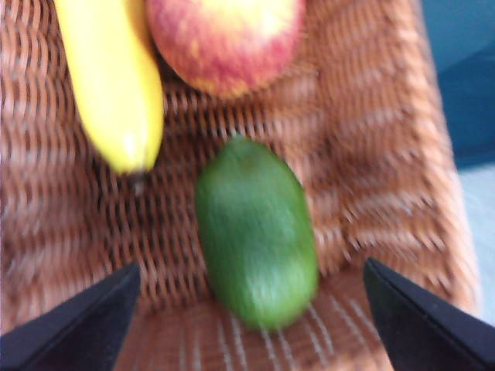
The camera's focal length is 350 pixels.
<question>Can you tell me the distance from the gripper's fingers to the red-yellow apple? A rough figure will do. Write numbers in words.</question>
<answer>nine centimetres</answer>
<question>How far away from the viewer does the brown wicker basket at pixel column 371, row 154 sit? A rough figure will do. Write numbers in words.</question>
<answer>eighteen centimetres</answer>
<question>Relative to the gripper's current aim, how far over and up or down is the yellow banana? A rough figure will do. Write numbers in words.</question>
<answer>left by six centimetres; up by six centimetres</answer>
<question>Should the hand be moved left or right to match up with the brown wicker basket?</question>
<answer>right</answer>
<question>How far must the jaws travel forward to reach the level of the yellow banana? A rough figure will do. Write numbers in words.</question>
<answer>five centimetres</answer>
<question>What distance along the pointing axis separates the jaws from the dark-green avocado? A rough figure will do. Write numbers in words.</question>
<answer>two centimetres</answer>
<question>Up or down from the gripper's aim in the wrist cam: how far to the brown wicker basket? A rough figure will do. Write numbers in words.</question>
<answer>up by two centimetres</answer>
